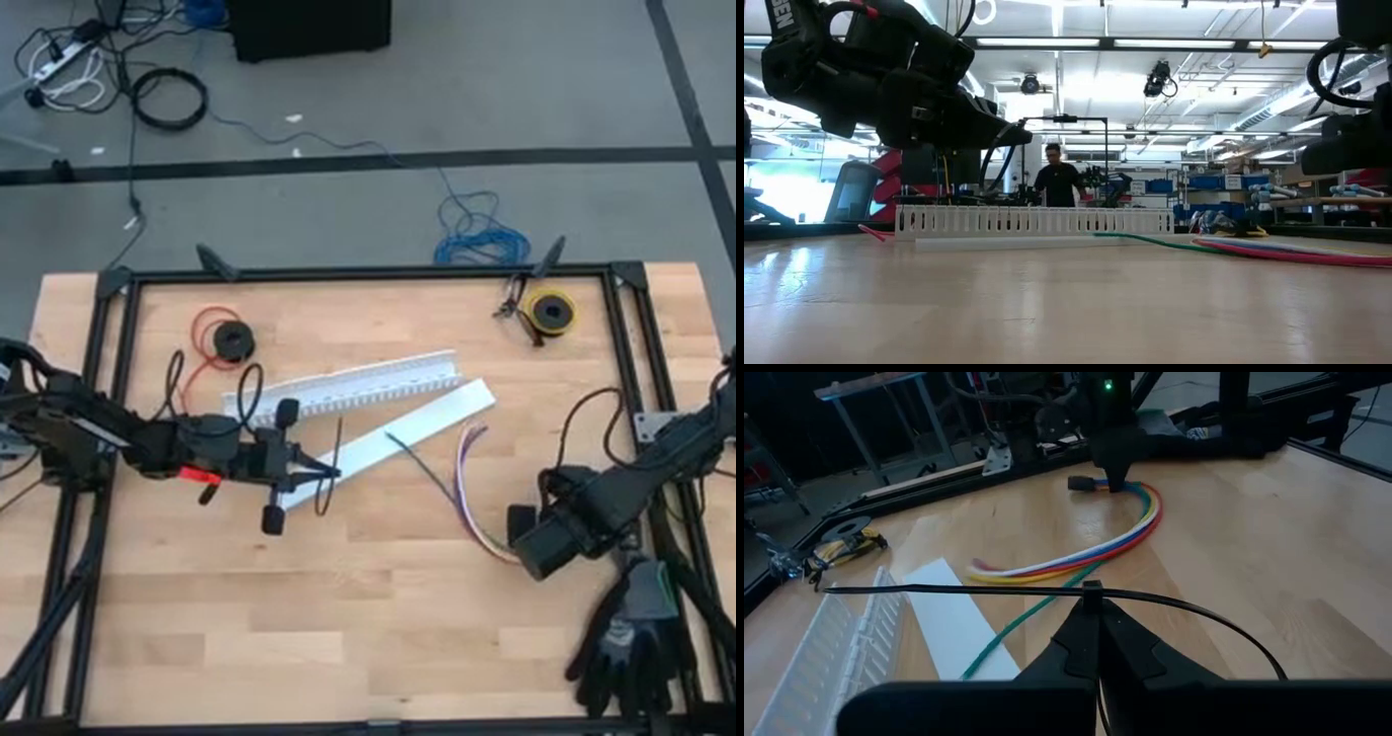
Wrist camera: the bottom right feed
* **pixel 1096,446 observed depth:** 14 inches
* **pixel 1202,430 observed depth:** 19 inches
* **pixel 769,523 observed depth:** 128 inches
